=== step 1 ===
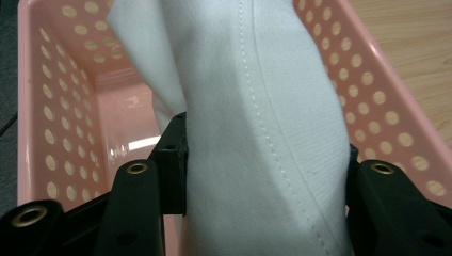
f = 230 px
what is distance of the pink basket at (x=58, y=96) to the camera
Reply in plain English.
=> Estimated at 14.6 cm.
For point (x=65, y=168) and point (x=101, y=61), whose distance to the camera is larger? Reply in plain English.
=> Point (x=101, y=61) is further.
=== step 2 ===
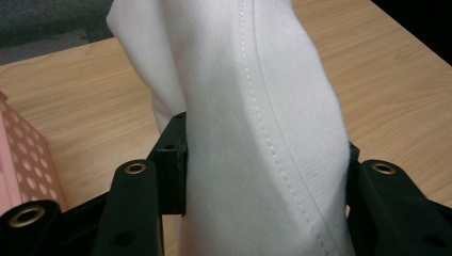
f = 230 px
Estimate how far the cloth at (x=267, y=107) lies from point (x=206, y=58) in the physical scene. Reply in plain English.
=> approx 2.6 cm
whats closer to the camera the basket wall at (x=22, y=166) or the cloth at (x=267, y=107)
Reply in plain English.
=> That's the cloth.
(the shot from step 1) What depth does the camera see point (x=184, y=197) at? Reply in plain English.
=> About 7.9 cm.
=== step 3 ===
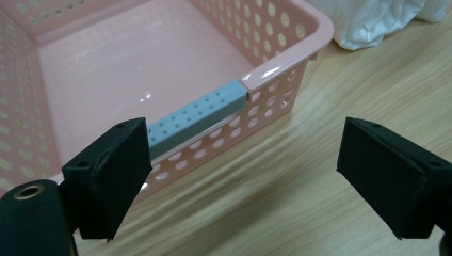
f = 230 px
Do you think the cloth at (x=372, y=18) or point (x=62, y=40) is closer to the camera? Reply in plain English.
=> The cloth at (x=372, y=18) sits closer.
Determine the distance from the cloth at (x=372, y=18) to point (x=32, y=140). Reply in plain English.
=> It comes to 29.9 cm.
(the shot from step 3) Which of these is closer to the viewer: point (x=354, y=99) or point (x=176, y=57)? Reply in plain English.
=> point (x=354, y=99)
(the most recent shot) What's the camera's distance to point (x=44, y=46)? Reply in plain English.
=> That's 28.2 cm.
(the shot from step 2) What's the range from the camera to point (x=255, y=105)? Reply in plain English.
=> Estimated at 7.0 cm.
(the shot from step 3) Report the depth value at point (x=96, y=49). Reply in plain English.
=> 26.7 cm or so.
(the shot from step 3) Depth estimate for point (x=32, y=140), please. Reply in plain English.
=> The camera is 17.8 cm from point (x=32, y=140).
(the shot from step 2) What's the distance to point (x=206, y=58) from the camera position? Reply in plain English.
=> Approximately 7.7 cm.
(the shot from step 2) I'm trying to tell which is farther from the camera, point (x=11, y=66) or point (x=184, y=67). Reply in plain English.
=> Point (x=11, y=66), by depth.
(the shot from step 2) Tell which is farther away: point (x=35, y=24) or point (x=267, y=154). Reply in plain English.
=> Probably point (x=35, y=24).
